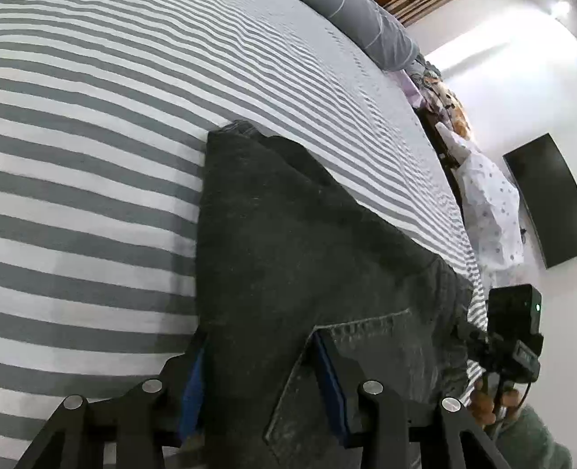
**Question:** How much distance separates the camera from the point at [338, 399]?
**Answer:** 0.070 m.

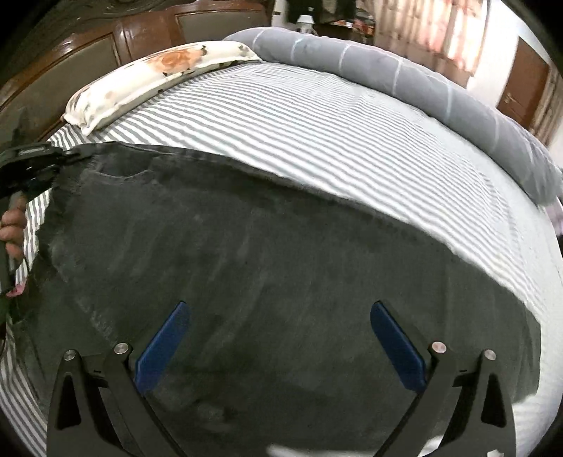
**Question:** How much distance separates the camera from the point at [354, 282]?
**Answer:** 0.183 m.

